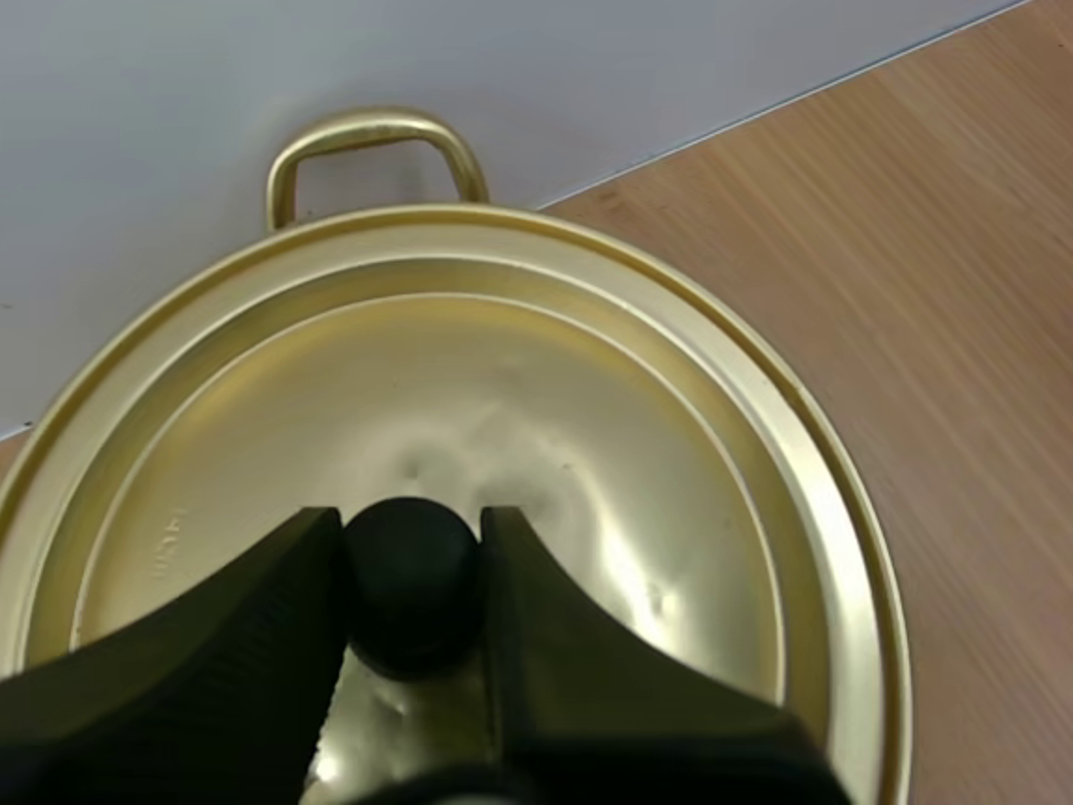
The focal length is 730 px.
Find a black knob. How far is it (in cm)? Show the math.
Position in the image: (416, 584)
Edge pixels: (407, 498), (421, 675)
Apparent size = √((421 − 407)² + (675 − 498)²) = 178 px
Physical size ≈ 2.9 cm
Depth = focal length × physical size / apparent size = 730 × 2.9 / 178 = 11.9 cm
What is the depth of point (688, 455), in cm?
15.6
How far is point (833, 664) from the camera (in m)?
0.137
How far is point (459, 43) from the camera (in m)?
0.179
